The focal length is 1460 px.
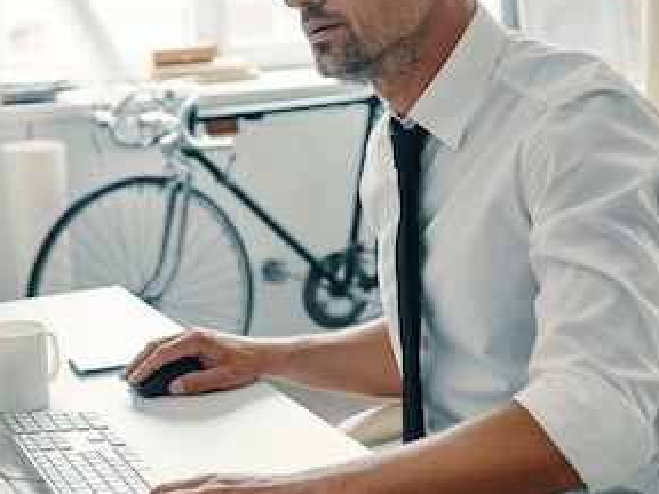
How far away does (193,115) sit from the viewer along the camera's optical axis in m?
3.82

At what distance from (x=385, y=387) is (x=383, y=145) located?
306 mm

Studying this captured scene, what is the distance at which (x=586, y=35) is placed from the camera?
14.4ft

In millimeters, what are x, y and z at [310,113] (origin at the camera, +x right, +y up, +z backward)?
(-57, 387, -4225)

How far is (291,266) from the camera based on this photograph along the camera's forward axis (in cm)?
427

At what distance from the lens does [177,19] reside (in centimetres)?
439

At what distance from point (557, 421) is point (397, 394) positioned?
1.83 ft

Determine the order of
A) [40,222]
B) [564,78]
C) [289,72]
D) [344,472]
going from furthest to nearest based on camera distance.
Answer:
[289,72] > [40,222] > [564,78] > [344,472]

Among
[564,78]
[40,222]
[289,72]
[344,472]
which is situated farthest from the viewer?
[289,72]

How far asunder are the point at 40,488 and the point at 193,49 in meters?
2.88

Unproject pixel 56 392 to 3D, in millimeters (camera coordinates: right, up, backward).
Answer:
(-317, -169, -1684)

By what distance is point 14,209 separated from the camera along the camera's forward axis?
3728 millimetres

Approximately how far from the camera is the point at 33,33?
417 cm

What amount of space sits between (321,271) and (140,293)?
52cm

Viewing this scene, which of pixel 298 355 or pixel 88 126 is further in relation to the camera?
pixel 88 126

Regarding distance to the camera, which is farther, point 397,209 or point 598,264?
point 397,209

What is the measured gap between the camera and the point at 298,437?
1.49 metres

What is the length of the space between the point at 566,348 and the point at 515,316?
24 centimetres

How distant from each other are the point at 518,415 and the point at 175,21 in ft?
10.7

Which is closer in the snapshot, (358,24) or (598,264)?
(598,264)

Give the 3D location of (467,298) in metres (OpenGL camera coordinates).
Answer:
(0.15, -0.06, -1.59)

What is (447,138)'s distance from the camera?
1.62 meters

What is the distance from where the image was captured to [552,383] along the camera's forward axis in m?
1.32
